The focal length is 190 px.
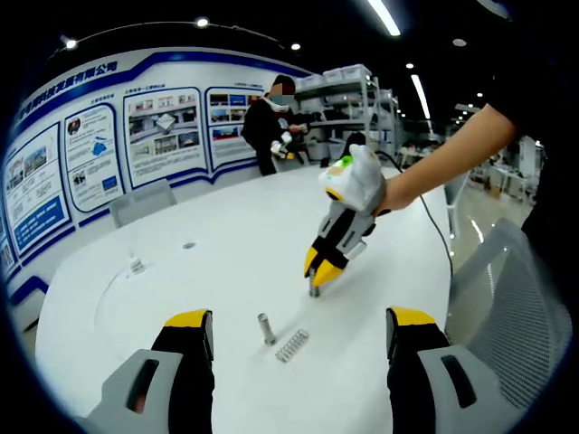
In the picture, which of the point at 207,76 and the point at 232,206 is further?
the point at 207,76

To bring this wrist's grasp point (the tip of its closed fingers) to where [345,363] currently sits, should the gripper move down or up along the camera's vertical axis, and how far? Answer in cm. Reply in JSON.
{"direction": "down", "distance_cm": 11.8}

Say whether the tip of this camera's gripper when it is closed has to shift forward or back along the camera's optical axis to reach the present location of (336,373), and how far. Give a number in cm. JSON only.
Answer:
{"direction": "forward", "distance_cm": 5.6}

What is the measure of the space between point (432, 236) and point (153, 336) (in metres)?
0.67

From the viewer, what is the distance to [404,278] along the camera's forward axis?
0.31m

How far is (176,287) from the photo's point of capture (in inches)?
12.84

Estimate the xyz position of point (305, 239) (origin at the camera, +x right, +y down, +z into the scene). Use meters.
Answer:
(0.024, 0.045, 0.484)

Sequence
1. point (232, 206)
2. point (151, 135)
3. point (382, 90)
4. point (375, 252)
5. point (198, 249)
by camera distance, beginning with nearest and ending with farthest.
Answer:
1. point (375, 252)
2. point (198, 249)
3. point (232, 206)
4. point (151, 135)
5. point (382, 90)

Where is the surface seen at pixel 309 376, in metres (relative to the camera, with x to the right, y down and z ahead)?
(0.017, 0.185, 0.173)

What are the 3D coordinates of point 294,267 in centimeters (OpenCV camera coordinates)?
(-0.3, 9.2, 38.0)

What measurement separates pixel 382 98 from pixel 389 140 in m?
0.76

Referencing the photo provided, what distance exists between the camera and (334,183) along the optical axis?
227 millimetres

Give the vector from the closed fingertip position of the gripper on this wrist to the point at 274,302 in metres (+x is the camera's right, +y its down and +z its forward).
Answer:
(-0.038, 0.075, 0.180)

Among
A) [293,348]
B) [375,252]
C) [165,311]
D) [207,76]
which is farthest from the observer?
[207,76]

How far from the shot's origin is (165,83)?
52.81 inches

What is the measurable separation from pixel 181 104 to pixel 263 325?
94.24 inches

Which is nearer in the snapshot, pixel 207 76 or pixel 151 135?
pixel 151 135

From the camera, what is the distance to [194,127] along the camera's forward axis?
183.3 cm

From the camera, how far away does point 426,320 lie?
0.246 feet

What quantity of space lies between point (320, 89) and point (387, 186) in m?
2.71

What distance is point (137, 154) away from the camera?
55.35 inches

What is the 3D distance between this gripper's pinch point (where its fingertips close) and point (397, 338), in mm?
65

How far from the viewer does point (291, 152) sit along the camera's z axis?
151.0 cm

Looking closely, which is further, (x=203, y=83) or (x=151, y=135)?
(x=203, y=83)

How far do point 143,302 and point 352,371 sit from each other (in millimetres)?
394

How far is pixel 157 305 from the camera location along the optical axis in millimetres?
273

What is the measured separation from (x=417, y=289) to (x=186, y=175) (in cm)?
233.4
